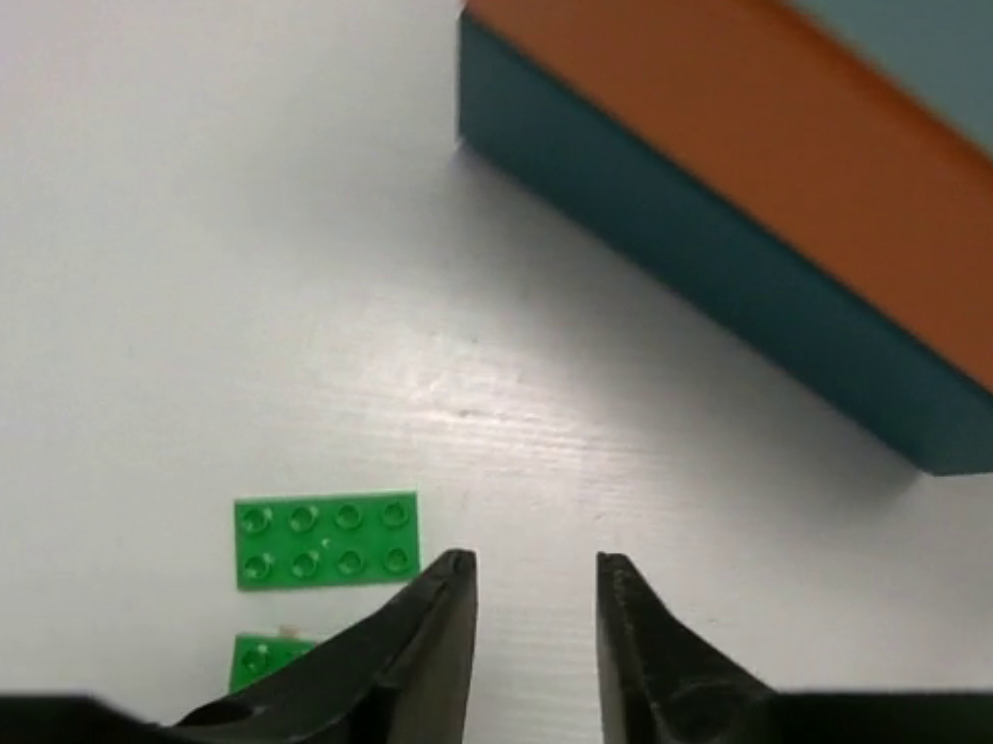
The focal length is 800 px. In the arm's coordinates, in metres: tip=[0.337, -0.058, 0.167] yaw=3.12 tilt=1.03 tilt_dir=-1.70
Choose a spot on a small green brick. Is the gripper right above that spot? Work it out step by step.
Small green brick: pixel (309, 542)
Spot straight below the gripper: (475, 576)
Gap right in the image: about -0.060 m
Gap up in the image: about 0.013 m
Image right, in the arm's axes = (cos(yaw), sin(yaw)) = (cos(3.12), sin(3.12)) = (-1.000, 0.022)
Image up, in the arm's axes = (-sin(yaw), cos(yaw)) = (-0.022, -1.000)
Move = gap right * image right + gap up * image up = -0.060 * (-1.000, 0.022) + 0.013 * (-0.022, -1.000) = (0.060, -0.014) m
New position = tip + move = (0.337, -0.058) + (0.060, -0.014) = (0.397, -0.072) m
Distance to move = sqrt(0.060^2 + (-0.014)^2) = 0.062 m
Lined up (within 0.02 m)? 0.062 >= 0.02, so no
